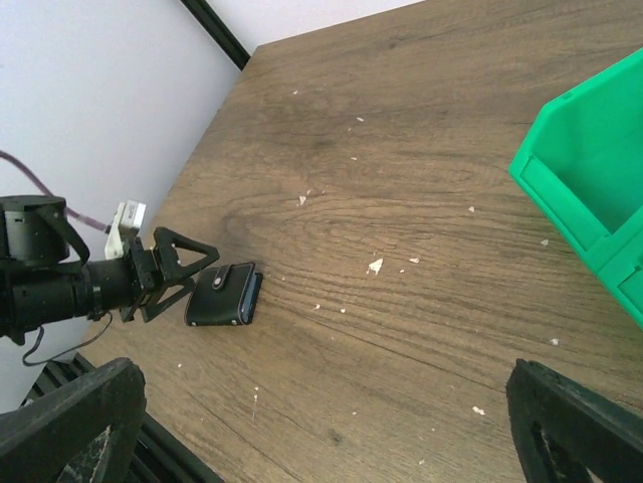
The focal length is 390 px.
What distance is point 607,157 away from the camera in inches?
13.17

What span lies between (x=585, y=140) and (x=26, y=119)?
0.764 meters

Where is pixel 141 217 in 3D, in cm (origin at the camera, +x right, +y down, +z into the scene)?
(-21.4, -2.8, 46.8)

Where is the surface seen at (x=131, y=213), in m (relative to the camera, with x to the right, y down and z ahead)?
(-0.223, -0.033, 0.461)

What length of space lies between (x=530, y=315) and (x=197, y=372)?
0.377 metres

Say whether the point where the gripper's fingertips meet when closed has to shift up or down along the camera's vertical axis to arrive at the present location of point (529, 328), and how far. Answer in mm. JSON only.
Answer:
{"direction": "down", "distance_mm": 35}

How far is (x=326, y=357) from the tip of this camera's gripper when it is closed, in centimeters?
31.2

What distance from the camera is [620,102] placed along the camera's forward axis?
307mm

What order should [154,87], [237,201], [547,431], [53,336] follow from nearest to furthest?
[547,431] → [237,201] → [53,336] → [154,87]

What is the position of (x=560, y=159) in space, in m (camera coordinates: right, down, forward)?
(0.210, -0.071, 0.339)

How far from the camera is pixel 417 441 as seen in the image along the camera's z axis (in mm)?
314

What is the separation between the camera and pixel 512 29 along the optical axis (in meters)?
0.474

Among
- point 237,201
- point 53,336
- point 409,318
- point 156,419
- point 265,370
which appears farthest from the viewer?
point 53,336

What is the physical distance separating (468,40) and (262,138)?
34.1 cm

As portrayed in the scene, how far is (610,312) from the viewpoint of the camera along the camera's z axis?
0.285 m

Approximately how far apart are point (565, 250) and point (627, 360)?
0.093 metres

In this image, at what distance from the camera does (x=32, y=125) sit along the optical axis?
63.0cm

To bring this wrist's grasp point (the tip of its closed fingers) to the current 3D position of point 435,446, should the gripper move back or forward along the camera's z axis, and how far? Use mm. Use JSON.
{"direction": "forward", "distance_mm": 210}

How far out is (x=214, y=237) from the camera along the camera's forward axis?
0.596 m

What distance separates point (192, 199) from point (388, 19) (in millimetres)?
445

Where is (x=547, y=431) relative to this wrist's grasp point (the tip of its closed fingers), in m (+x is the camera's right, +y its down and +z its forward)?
(0.044, 0.004, -0.017)

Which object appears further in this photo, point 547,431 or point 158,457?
point 158,457

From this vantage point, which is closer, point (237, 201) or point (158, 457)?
point (158, 457)

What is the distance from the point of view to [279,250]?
19.93 inches

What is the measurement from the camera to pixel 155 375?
520mm

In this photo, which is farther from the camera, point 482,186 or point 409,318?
point 482,186

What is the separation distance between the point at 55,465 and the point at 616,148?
418mm
